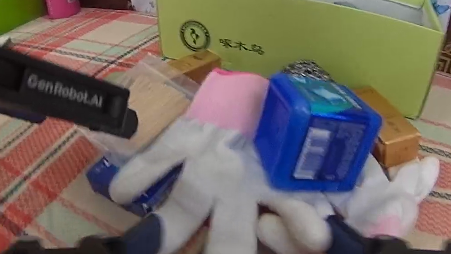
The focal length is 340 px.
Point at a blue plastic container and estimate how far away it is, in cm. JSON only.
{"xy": [316, 136], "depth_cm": 17.1}
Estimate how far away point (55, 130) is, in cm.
26.5
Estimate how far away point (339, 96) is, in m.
0.186
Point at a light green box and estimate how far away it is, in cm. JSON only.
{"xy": [261, 15], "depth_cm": 28.6}
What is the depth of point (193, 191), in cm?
18.2
